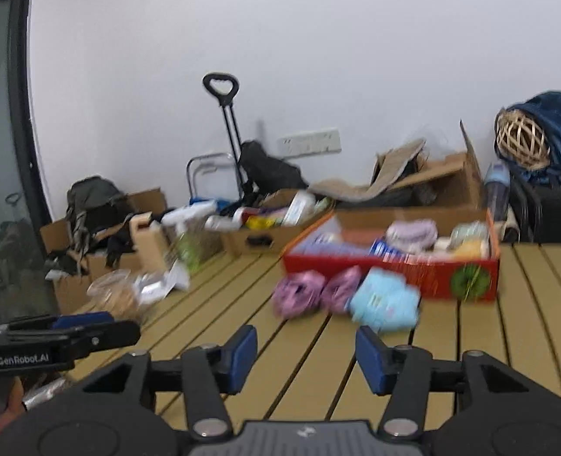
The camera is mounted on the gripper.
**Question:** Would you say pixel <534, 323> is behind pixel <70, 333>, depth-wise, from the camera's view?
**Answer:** yes

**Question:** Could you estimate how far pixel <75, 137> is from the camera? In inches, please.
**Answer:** 65.7

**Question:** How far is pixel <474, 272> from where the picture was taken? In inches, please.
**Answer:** 14.2

